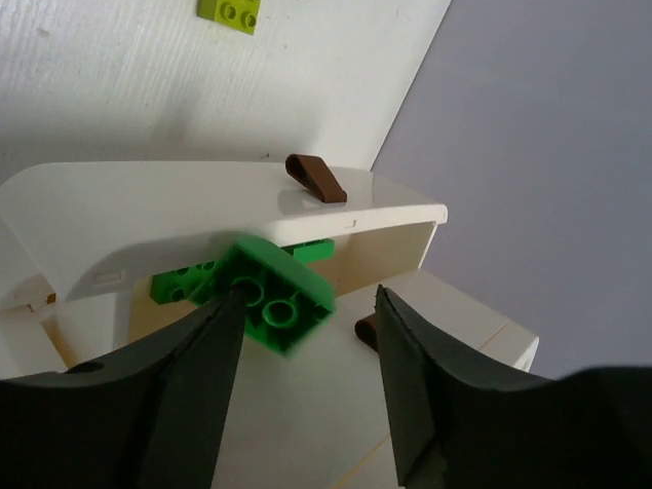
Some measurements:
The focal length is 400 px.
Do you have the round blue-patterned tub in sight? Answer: nope
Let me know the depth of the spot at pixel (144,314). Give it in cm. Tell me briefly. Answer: I'd estimate 21.5 cm.
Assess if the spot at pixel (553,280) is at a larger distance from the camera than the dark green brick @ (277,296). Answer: yep
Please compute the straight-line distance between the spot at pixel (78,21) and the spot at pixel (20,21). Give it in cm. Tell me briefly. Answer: approx 2.6 cm
